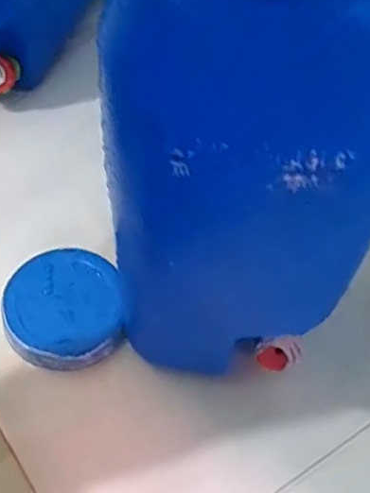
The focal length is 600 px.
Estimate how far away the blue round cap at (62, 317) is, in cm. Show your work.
Opposite edges: (0, 309), (123, 309)
Physical size ≈ 11.9 cm
Apparent size = 123 - 0 = 123 px
Depth = focal length · physical size / apparent size = 600 · 11.9 / 123 = 58.0 cm
